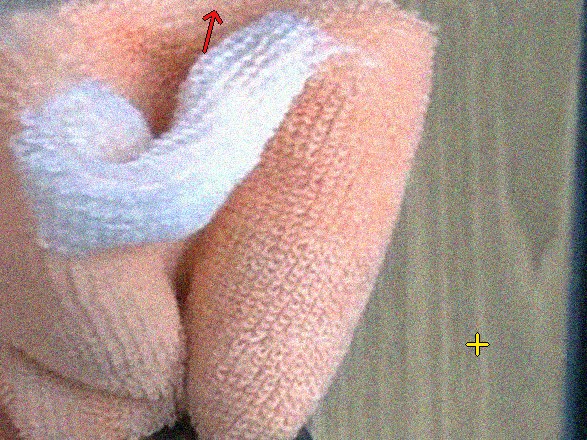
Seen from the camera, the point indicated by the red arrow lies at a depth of 11.3 centimeters.
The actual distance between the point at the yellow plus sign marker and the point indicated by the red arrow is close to 12.5 centimeters.
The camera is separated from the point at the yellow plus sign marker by 21.1 centimeters.
